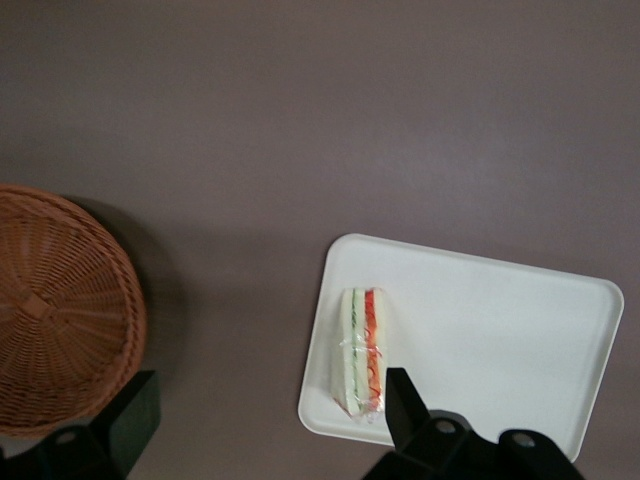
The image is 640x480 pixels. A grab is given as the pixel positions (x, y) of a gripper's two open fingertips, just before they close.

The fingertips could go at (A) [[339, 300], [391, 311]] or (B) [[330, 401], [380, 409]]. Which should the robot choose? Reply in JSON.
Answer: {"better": "B", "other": "slips"}

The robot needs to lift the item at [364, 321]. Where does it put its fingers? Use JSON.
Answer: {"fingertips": [[328, 385], [387, 393]]}

